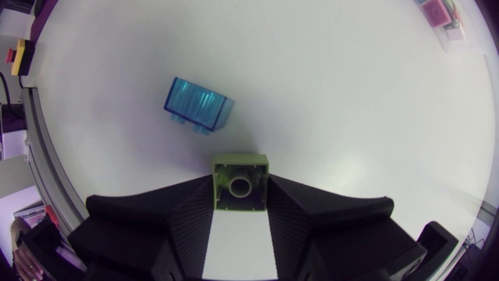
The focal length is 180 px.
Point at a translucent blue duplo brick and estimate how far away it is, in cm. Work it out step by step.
Pixel: (198, 105)
Endpoints: (191, 122), (205, 88)
Apparent span = √((205 - 191)² + (122 - 88)²) = 37 px
Actual span ≈ 1.8 cm
Distance from the camera = focal length × actual span / apparent span = 180 × 1.8 / 37 = 8.8 cm
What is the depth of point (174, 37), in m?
0.116
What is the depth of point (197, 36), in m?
0.114
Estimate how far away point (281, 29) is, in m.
0.109
